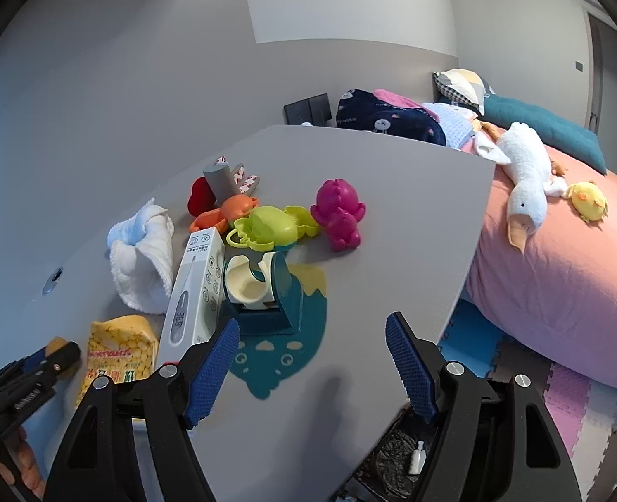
Which is closer: the spot at (312, 249), the spot at (139, 120)?
spot at (312, 249)
Give the depth of the spot at (446, 89) relative to the camera. Use cm. Leave out the unit.
128.4
Depth reading at the spot at (358, 261) in cm? Leave out the unit.
19.9
Next: the spot at (316, 330) or the spot at (470, 226), which is closer to the camera?
spot at (316, 330)
depth from camera for the spot at (103, 303)
Use cm. Leave out the unit.
20.8
what is distance between the spot at (312, 249) and the spot at (470, 226)
Use cm. Leave out the unit.
15.3
distance the spot at (358, 261) and the spot at (446, 89)
Use cm. Leave out the unit.
179.9
Give the 3D distance separating the spot at (103, 303) and the spot at (316, 330). Use cm. Leave out the unit.
23.7
